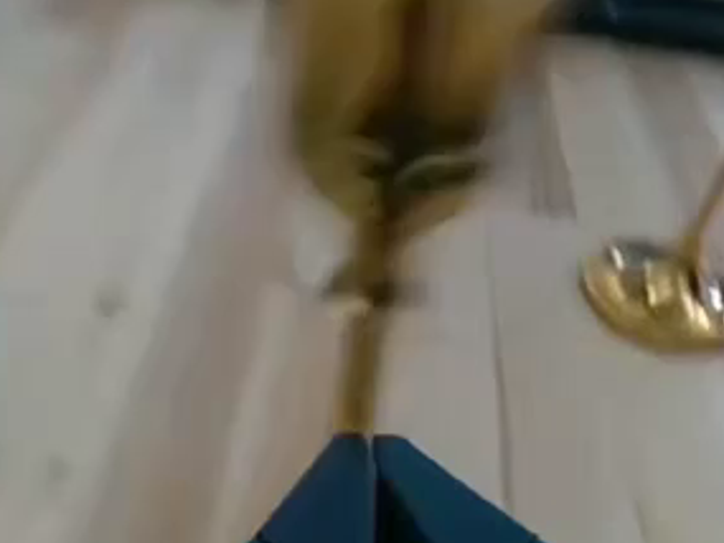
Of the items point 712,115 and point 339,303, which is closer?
point 339,303

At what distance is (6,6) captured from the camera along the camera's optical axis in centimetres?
50.5

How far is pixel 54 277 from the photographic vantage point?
1.060 feet

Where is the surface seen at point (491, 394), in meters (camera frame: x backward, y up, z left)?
(-0.312, -0.047, -0.048)

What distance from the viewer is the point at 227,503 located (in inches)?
10.05

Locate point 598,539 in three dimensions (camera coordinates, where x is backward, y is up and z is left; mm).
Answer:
(-268, -88, -77)

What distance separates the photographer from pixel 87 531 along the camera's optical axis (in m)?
0.239

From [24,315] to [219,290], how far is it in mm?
77

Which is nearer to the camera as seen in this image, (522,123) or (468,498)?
(468,498)

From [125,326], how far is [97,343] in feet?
0.046

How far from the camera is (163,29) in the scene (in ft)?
1.682

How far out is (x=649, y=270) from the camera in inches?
14.39

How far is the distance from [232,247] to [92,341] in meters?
0.080

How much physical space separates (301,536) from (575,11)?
57.1 cm

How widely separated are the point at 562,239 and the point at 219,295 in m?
0.168

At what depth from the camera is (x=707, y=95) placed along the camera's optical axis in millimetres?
553

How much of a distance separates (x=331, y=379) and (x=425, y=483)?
219mm

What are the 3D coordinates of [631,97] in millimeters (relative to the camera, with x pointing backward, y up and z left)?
(-534, 107, -166)

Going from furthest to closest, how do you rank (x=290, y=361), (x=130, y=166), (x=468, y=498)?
1. (x=130, y=166)
2. (x=290, y=361)
3. (x=468, y=498)

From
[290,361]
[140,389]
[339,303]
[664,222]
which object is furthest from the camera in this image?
[664,222]

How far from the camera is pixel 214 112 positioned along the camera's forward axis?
1.453 ft

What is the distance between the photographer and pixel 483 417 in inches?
11.92

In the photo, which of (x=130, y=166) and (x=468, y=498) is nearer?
(x=468, y=498)
